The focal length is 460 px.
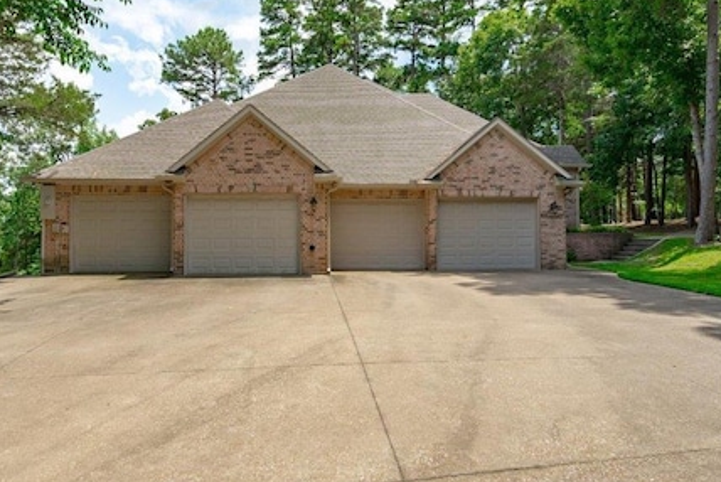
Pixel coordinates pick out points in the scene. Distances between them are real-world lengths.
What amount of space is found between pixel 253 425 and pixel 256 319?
3.69 m

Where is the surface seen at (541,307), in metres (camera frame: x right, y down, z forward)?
(3.08, 1.12, 8.53)

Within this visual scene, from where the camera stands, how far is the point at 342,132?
16.5 m

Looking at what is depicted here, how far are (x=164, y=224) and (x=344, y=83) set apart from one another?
9.78 m

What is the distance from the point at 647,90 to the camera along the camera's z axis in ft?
70.9

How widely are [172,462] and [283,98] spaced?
16.9m

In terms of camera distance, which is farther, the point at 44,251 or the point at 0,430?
the point at 44,251

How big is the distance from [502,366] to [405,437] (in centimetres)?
202

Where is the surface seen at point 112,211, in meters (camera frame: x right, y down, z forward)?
(-7.52, -0.90, 13.15)

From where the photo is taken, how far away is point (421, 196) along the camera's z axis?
14420mm

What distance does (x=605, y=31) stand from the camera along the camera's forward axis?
58.0ft

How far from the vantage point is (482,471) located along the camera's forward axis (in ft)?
10.2

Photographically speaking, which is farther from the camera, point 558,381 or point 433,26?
point 433,26

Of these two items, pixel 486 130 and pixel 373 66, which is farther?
pixel 373 66

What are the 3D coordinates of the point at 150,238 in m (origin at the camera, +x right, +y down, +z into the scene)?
(-6.38, -0.09, 13.38)

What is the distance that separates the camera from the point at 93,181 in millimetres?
12713

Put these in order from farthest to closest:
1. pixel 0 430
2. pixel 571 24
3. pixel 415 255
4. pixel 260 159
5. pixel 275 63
pixel 275 63
pixel 571 24
pixel 415 255
pixel 260 159
pixel 0 430

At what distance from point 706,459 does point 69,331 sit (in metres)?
7.07

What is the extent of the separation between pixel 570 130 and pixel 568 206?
40.2 feet

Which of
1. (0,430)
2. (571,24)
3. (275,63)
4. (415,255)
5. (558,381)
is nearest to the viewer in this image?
(0,430)

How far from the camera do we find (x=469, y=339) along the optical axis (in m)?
6.24

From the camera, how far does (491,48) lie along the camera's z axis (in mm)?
26013

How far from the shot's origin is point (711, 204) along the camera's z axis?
17.0 meters
